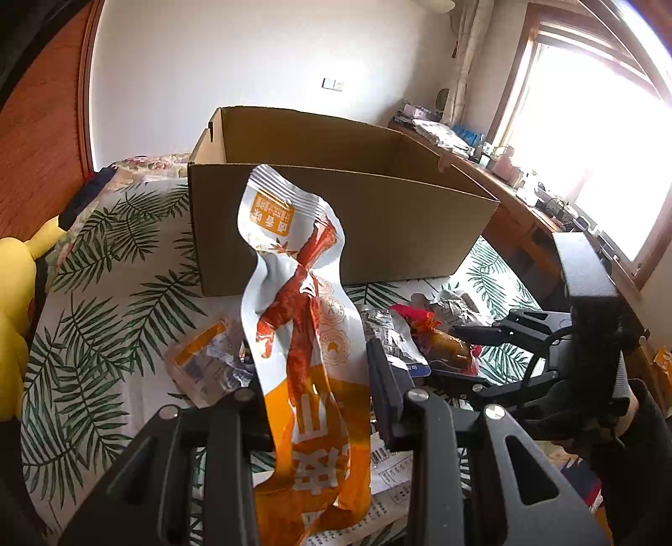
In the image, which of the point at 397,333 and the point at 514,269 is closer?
the point at 397,333

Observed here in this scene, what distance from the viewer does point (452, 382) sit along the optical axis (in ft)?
0.547

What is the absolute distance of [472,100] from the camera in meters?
1.460

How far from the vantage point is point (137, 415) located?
0.390 feet

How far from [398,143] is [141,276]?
0.421m

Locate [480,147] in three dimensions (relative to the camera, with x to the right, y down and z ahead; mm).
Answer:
(1042, -936, 1446)

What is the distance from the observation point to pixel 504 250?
1.167 m

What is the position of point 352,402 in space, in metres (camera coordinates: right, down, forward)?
(0.008, 0.049, 0.095)

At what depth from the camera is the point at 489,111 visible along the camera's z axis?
136.7 centimetres

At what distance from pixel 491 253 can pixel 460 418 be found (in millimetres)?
438

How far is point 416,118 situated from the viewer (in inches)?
65.85

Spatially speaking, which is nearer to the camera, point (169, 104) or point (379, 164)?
point (379, 164)

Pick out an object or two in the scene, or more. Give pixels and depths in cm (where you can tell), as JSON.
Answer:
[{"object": "yellow plush toy", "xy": [13, 269]}, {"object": "open cardboard box", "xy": [378, 219], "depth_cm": 20.1}]

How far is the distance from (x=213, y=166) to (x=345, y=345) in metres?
0.122

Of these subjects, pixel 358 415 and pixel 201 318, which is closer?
pixel 358 415

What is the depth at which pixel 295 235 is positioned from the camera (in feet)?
0.373

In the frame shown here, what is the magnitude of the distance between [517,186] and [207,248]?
1750 millimetres

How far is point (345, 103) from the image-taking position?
1.715 m
